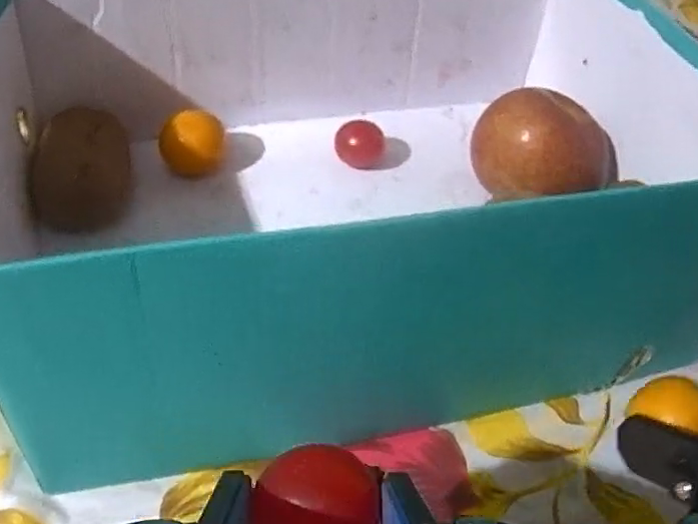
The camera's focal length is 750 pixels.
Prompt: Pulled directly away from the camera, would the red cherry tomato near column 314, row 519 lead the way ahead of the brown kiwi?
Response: no

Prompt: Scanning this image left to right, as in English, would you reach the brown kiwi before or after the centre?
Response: before

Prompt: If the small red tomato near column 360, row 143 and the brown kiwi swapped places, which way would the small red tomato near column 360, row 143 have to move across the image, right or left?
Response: left

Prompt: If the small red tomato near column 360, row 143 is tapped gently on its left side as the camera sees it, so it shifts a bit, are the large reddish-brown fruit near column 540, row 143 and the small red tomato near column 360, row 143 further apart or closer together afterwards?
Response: closer together

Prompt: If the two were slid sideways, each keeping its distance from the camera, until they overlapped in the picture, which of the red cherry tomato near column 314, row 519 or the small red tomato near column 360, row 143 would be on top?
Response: the red cherry tomato

